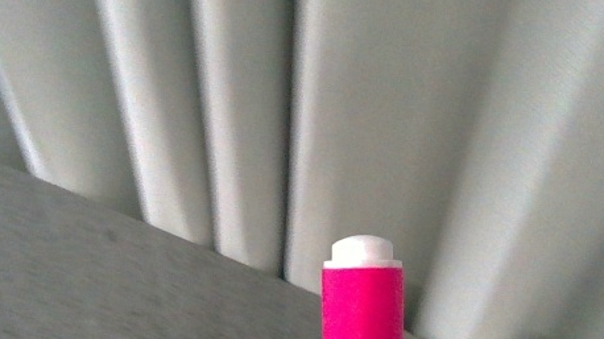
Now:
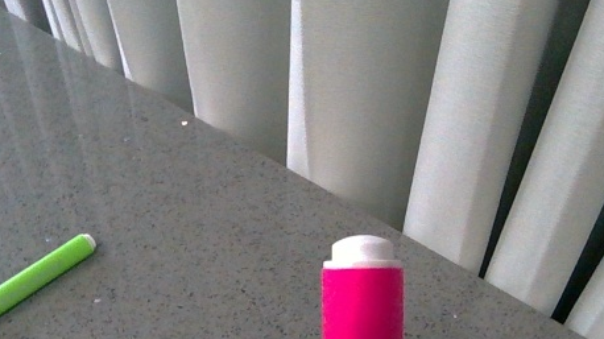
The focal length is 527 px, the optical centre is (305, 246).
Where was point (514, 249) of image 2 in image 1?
[224, 218]
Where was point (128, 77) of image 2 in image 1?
out of view
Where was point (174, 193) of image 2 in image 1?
out of view
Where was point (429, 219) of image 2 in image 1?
[155, 202]
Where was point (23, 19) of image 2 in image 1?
out of view
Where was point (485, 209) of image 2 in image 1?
[192, 186]
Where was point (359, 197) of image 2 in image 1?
[104, 188]
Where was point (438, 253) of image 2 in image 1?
[174, 231]
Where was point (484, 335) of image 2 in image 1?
[208, 297]
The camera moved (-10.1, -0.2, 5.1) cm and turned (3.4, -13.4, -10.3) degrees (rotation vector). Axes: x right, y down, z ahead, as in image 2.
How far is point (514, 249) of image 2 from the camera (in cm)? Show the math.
In image 1: (224, 218)
Lens distortion: small
With the camera's turn undone = (224, 218) rotated by (-3.4, 13.4, 10.3) degrees = (351, 247)
Disparity in x = 351 - 514 = -163 px
Pixels from centre = 351 - 305 = 46 px
Depth = (focal length * move right - pixels from centre * move ahead) / disparity = (527 * (-10.1) - 46 * 5.1) / (-163) = (-5322.7 - 234.6) / (-163) = -5557.3 / (-163) = 34.1 cm
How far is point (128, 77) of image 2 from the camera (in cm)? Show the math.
In image 1: out of view, so can't triangulate
Estimated depth ~ 60.0 cm
